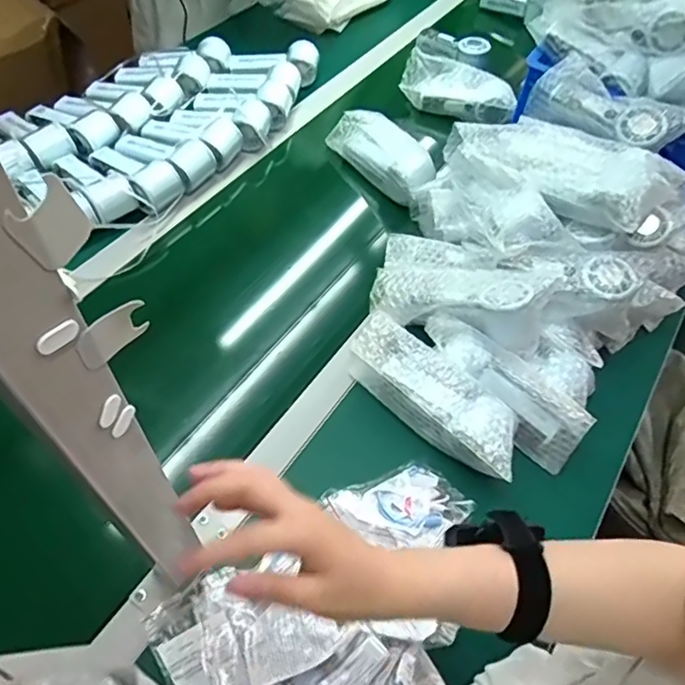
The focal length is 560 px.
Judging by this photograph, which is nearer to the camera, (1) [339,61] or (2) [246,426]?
(2) [246,426]

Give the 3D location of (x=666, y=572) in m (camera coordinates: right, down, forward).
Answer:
(0.205, 0.146, 0.354)

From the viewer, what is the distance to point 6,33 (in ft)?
3.919

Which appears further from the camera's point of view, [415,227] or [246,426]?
[415,227]

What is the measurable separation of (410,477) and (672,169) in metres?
0.472

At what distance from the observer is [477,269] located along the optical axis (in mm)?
637

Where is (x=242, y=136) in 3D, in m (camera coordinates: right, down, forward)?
(-0.150, -0.307, 0.835)

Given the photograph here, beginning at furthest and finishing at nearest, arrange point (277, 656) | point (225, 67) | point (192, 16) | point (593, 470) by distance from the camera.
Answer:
point (192, 16) → point (225, 67) → point (593, 470) → point (277, 656)

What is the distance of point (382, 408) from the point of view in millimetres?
640

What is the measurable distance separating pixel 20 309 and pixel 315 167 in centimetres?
101.9

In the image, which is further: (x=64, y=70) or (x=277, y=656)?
(x=64, y=70)

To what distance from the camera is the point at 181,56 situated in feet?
3.081

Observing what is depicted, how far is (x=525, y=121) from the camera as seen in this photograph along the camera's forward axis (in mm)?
743

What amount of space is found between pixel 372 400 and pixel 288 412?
3.92 inches

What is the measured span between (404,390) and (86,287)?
43.1 centimetres

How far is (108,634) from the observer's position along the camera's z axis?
1.535 ft

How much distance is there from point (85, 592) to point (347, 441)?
0.396 meters

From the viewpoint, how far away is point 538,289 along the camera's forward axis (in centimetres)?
60.3

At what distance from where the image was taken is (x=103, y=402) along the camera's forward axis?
0.884ft

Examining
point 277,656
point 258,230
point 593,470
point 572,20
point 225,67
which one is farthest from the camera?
point 258,230

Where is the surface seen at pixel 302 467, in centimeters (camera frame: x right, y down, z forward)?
(-4.7, 14.7, 66.2)

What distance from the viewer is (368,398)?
645 millimetres

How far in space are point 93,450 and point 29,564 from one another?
536 millimetres
